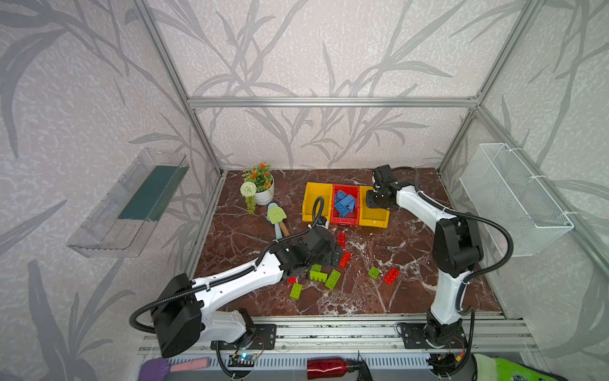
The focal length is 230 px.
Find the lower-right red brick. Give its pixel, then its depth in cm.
(391, 276), 86.0 cm
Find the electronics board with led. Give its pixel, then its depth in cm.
(245, 358), 71.9 cm
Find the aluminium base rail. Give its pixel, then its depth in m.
(304, 334), 0.767 m
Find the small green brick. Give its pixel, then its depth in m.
(374, 272), 0.873 m
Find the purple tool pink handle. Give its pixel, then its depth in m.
(206, 361), 0.696 m
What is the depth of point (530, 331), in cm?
76.1
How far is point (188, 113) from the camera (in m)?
0.972
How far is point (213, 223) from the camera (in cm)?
102.8
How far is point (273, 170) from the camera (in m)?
1.242
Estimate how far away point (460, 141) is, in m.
1.090
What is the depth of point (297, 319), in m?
0.803
